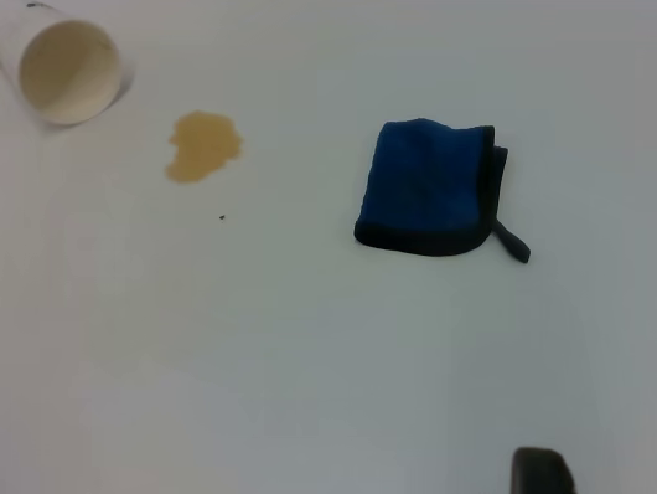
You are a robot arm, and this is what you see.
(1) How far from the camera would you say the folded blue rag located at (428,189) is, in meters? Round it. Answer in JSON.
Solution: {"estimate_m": 0.58}
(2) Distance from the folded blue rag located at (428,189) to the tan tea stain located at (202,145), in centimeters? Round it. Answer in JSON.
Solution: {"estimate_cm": 20}
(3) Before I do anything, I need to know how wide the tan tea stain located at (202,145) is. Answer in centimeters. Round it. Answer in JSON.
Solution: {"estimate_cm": 6}
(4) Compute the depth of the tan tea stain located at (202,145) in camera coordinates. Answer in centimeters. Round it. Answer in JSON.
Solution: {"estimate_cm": 64}
